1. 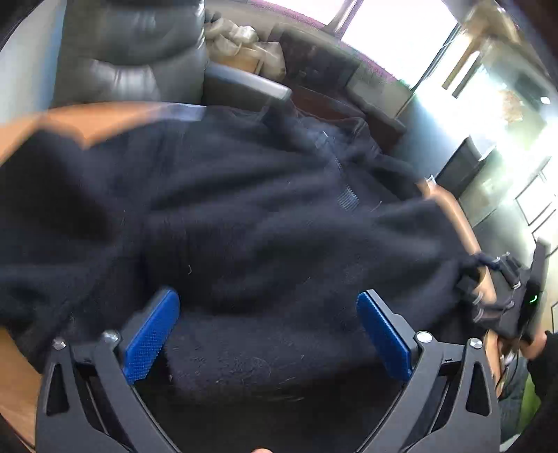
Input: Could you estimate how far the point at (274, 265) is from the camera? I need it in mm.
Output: ~141 millimeters
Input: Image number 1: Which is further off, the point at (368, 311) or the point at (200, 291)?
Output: The point at (200, 291)
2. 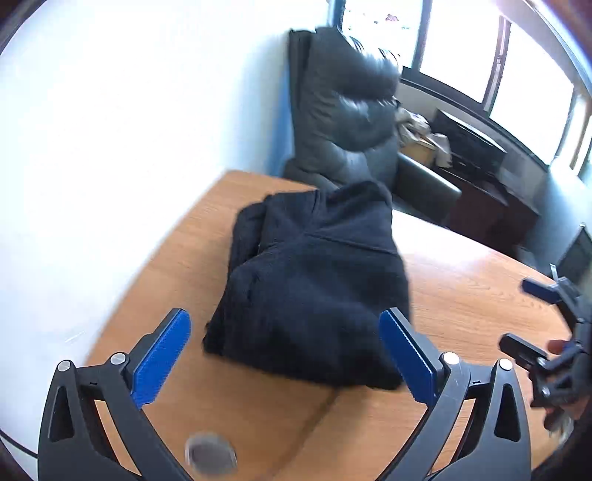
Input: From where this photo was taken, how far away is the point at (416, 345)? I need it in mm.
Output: ~78 millimeters
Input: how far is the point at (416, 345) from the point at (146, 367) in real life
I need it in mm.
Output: ~107 millimeters
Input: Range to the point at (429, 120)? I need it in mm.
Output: ~1437 millimeters
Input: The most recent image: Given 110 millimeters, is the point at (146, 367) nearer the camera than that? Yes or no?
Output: Yes
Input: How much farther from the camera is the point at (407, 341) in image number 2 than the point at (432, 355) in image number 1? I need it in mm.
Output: 32 millimeters
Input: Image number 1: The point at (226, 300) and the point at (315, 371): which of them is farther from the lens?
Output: The point at (226, 300)
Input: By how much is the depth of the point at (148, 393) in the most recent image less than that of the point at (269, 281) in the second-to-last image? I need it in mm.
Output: 76 millimeters
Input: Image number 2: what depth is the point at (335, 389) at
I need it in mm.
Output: ~330 millimeters
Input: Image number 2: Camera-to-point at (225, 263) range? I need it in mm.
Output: ~492 millimeters
